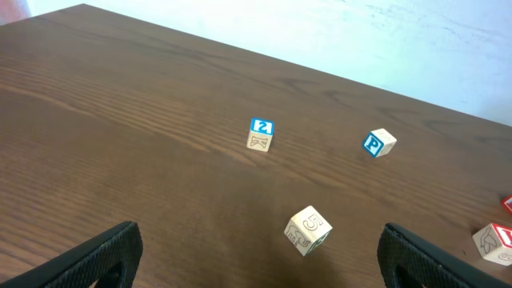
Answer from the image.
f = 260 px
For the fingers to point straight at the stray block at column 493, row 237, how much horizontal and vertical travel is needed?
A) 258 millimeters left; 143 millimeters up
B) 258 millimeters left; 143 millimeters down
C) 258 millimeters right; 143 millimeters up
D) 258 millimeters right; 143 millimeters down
D
